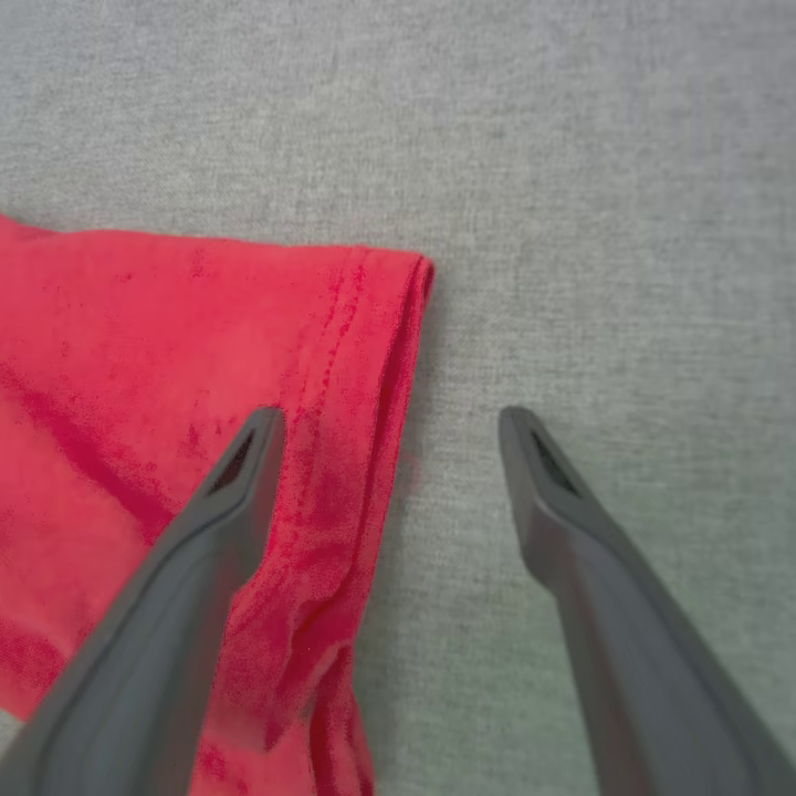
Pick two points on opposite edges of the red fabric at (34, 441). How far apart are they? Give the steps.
Actual span ~ 13.0 cm
Endpoints: (6, 709), (56, 233)
Span in pixels = sqrt((56 - 6)**2 + (709 - 233)**2) = 479 px
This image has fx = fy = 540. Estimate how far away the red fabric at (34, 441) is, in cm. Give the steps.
Distance from the camera = focal length * actual span / span in pixels = 540 * 13.0 / 479 = 14.7 cm
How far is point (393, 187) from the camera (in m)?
0.136
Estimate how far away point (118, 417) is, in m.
0.141
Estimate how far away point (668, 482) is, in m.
0.109
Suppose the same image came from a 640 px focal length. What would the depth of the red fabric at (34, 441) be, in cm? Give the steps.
Distance from the camera = focal length * actual span / span in pixels = 640 * 13.0 / 479 = 17.4 cm
